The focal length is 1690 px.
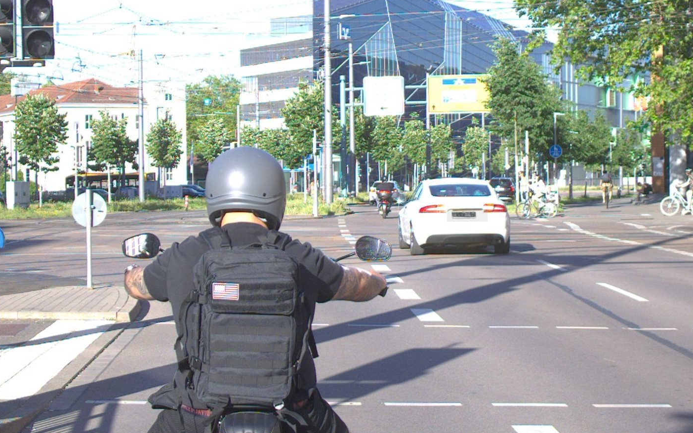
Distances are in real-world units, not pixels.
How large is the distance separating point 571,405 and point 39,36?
5389mm

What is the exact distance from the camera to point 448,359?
14.1 metres

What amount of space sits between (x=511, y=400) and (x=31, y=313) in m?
6.97

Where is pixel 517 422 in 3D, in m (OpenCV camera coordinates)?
(1.07, 1.28, 10.63)

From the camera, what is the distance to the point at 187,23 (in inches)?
1728

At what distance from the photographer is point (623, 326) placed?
17672 millimetres

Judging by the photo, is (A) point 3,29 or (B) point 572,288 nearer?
(A) point 3,29

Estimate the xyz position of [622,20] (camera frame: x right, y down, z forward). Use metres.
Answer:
(11.31, -7.99, 69.60)

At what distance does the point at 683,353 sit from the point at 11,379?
609cm

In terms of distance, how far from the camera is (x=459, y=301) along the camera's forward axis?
2028 centimetres

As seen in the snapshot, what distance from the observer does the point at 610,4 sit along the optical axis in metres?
69.5

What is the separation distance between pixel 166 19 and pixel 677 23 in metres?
24.9

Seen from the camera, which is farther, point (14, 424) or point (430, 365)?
point (430, 365)

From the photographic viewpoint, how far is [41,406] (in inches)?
435

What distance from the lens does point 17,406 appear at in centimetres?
1099

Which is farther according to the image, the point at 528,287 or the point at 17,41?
the point at 528,287

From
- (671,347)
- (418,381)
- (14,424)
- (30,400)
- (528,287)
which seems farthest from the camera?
(528,287)

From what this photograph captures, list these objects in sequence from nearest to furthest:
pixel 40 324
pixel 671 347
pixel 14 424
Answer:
1. pixel 14 424
2. pixel 671 347
3. pixel 40 324

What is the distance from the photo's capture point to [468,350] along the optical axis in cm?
1495

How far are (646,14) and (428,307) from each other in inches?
1891

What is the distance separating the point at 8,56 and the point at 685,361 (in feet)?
20.5

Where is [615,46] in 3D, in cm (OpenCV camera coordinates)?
(1101, -690, 6954)

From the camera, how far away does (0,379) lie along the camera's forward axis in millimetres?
12247
